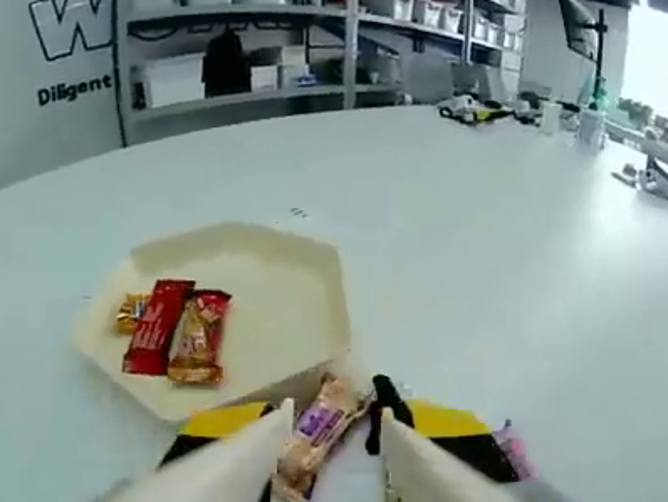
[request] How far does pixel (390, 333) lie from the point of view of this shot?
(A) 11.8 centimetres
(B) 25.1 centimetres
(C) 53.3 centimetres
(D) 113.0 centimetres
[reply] B
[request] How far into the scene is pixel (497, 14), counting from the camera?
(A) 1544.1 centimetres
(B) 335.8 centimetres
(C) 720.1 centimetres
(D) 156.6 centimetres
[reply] B
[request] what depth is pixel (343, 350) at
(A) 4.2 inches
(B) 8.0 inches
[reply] B
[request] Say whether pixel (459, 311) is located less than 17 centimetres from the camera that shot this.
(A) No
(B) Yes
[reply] A
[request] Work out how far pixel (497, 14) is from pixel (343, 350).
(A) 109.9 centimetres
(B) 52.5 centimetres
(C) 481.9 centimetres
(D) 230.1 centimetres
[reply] C
